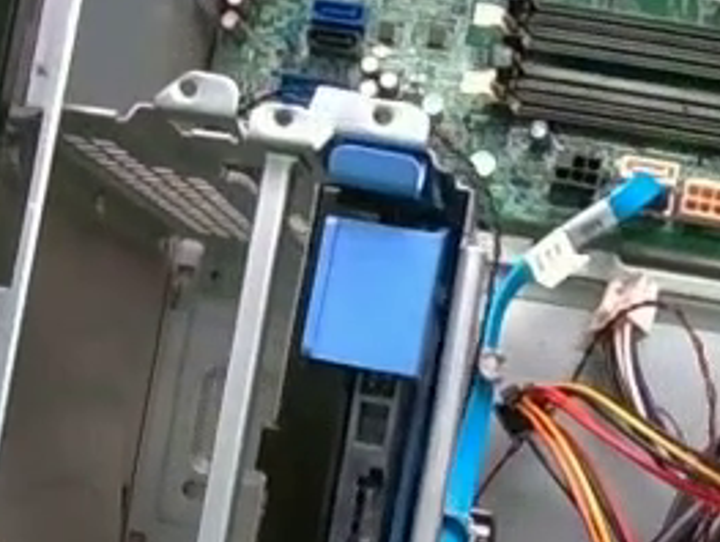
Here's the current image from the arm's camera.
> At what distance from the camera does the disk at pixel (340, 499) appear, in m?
Around 0.197 m.
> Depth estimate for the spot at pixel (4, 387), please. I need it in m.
Depth: 0.193 m.
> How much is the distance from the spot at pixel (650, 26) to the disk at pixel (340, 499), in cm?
About 20.4 cm apart.
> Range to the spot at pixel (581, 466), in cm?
I'd say 27.7 cm.
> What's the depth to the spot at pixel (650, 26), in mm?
The camera is 336 mm from the spot at pixel (650, 26).
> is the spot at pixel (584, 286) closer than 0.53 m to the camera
yep
